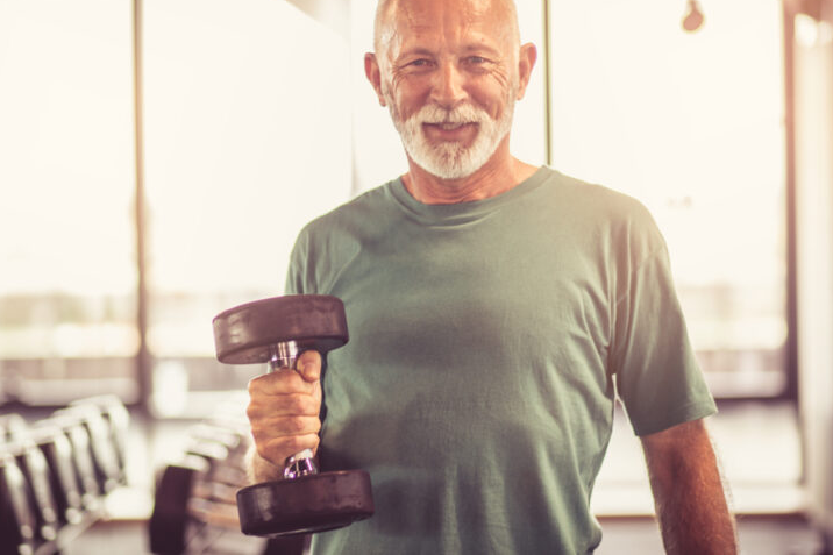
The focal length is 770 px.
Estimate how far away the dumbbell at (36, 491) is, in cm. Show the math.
Edge pixels: (24, 441), (52, 540)
Real span ≈ 39.9 cm
Span in the image = sqrt((52 - 24)^2 + (540 - 441)^2) = 103 px
Depth = focal length * real span / span in the image = 770 * 39.9 / 103 = 298.3 cm
